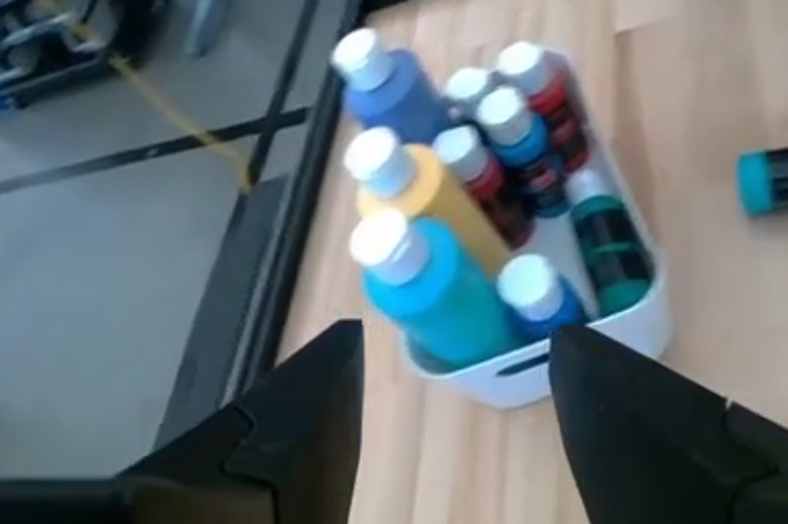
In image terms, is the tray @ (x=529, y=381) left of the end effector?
nope
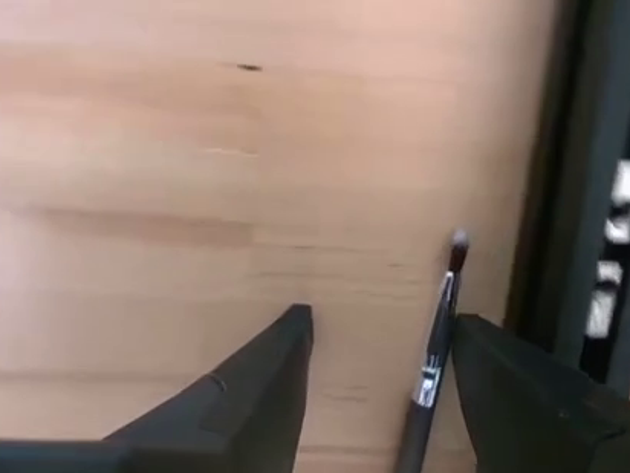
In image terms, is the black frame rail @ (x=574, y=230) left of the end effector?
nope
